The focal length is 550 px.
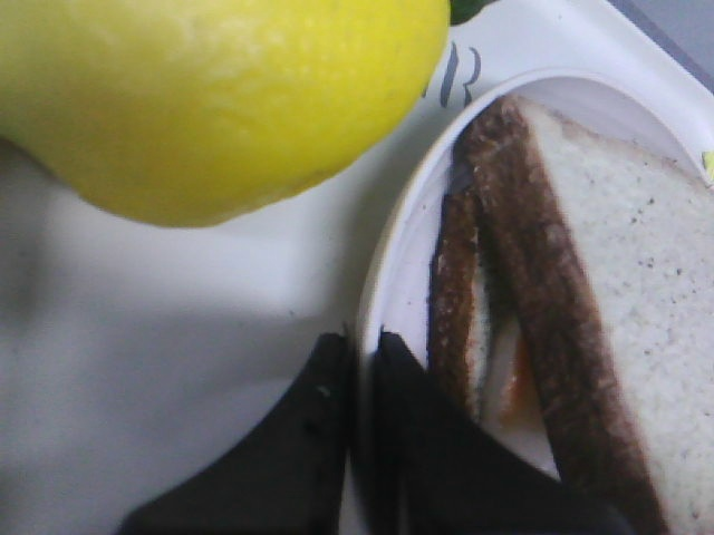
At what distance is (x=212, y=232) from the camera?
0.128m

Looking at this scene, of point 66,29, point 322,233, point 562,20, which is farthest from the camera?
point 562,20

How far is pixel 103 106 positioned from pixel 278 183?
0.029 metres

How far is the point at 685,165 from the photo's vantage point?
0.196 meters

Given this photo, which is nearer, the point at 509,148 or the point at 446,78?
the point at 509,148

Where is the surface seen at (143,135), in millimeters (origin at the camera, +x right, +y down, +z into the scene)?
(-31, -16, 80)

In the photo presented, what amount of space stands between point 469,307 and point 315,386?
0.073 metres

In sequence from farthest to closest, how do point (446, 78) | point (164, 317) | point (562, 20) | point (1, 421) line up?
point (562, 20)
point (446, 78)
point (164, 317)
point (1, 421)

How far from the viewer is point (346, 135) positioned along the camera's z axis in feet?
0.309

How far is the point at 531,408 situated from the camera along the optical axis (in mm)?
152

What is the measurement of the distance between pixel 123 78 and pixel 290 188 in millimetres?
34

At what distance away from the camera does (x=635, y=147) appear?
0.584ft

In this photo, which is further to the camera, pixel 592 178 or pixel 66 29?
pixel 592 178

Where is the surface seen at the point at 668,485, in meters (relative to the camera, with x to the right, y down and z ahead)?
(0.071, 0.056, 0.126)

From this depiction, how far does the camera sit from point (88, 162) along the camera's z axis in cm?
8.4

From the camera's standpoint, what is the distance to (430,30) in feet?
0.332

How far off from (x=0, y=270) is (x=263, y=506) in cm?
6.9

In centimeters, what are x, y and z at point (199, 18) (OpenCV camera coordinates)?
(-2.1, -3.0, 7.4)

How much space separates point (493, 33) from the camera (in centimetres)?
21.8

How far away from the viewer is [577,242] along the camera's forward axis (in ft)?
0.467

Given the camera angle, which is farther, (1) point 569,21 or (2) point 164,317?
(1) point 569,21

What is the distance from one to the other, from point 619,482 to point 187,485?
101 millimetres

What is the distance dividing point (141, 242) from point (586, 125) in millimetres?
151
